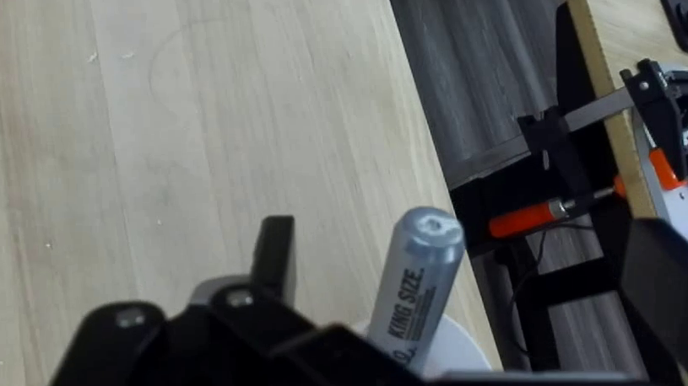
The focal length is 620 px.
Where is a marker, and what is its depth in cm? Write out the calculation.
Position in the image: (424, 256)
Opposite edges: (382, 274), (447, 297)
Size in the image = √((447 − 382)² + (297 − 274)²) = 69 px
True size ≈ 2.0 cm
Depth = focal length × true size / size in the image = 620 × 2.0 / 69 = 18.0 cm
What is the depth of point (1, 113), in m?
0.24
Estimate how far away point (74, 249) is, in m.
0.24
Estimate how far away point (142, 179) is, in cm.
26.7
